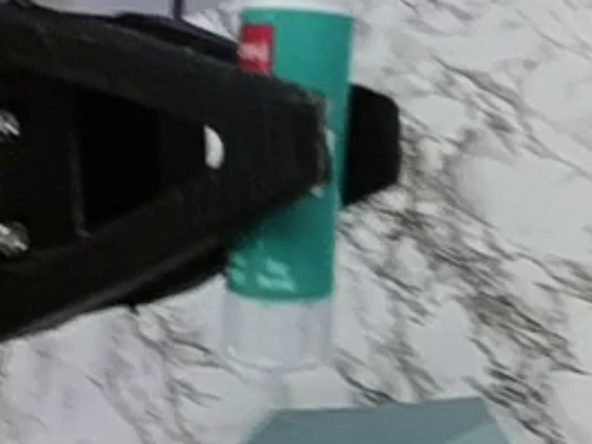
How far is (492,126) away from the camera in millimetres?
573

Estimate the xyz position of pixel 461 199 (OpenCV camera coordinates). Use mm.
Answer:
(115, -16, 531)

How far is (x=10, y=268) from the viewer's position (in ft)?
0.454

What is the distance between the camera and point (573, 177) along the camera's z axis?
52.3cm

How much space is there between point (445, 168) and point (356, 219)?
0.078 meters

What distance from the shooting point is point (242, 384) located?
47.1 centimetres

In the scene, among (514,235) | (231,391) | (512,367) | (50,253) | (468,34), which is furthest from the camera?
(468,34)

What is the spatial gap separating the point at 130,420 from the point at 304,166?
0.394 meters

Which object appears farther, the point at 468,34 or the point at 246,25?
the point at 468,34

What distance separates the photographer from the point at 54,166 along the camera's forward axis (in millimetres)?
146

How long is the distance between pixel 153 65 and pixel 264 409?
361 millimetres

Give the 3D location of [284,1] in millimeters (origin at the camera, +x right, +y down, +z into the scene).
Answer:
(-2, -35, 121)

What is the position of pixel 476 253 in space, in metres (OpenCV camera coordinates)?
(0.119, 0.021, 0.499)

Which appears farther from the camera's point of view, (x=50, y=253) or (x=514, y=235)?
(x=514, y=235)

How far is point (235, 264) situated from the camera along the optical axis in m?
0.129

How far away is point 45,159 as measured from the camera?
0.476ft

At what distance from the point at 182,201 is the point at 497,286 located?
386 millimetres

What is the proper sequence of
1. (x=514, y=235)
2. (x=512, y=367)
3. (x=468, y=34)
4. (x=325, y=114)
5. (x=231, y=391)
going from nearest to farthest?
(x=325, y=114) < (x=512, y=367) < (x=231, y=391) < (x=514, y=235) < (x=468, y=34)

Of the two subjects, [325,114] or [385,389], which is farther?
[385,389]

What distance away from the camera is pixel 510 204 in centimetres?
51.9

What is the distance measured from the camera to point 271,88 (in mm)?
115

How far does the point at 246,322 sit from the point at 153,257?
19 millimetres
